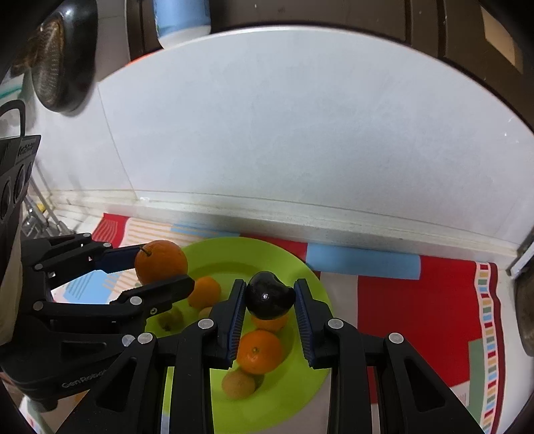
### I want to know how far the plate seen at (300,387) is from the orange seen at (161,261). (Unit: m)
0.151 m.

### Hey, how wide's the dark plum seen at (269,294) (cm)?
2.8 cm.

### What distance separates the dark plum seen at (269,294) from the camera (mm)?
106 mm.

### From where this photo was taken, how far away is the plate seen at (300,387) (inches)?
5.3 in.

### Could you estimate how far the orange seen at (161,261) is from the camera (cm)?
12.4 cm.

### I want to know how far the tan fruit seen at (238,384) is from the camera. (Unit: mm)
132 mm.

